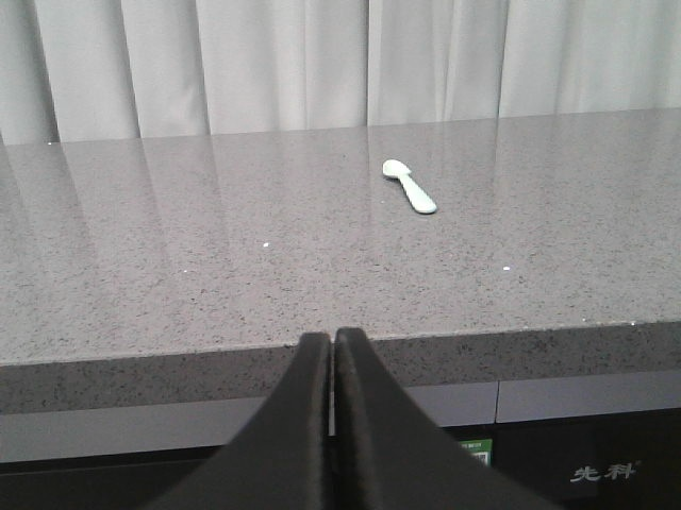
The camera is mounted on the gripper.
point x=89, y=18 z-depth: 0.85 m
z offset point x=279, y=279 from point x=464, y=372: 0.07 m
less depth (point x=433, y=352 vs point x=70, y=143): point x=433, y=352
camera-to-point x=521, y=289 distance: 0.38 m
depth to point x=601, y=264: 0.41 m
